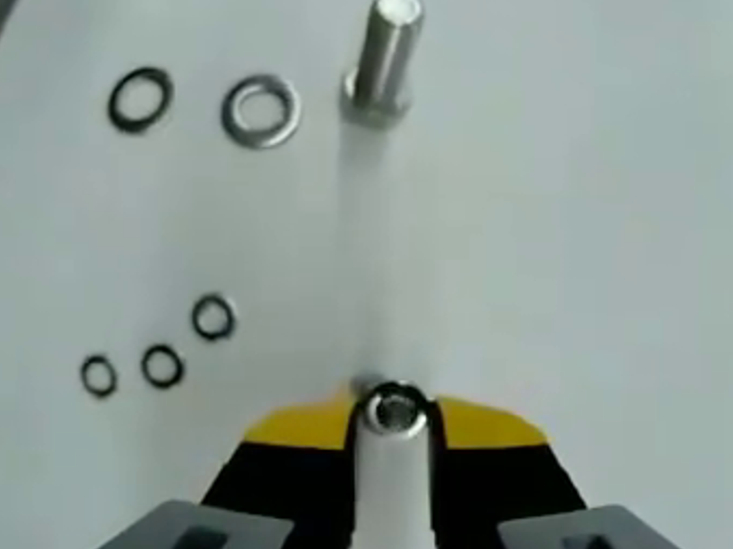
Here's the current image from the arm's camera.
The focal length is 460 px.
<question>How far off is the spot at (708,238) from whoever took this picture, in inches? Format: JSON</question>
<answer>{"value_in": 8.3}</answer>
<question>From this vantage point, how far off is the spot at (500,29), in inches? Format: JSON</question>
<answer>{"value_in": 8.3}</answer>
<question>How far is the spot at (500,29) from the spot at (500,234), in inches? Format: JSON</question>
<answer>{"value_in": 4.5}</answer>
<question>How far apart are the spot at (111,301) and the spot at (310,115) in real space, point to point, in inches? Format: JSON</question>
<answer>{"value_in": 4.7}</answer>
<question>how far apart the spot at (416,528) and the spot at (187,100)
[inches] Format: JSON</question>
<answer>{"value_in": 8.3}</answer>
<question>Along the viewing direction, how far away is the spot at (500,234), in inches? Format: JSON</question>
<answer>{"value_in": 7.7}</answer>
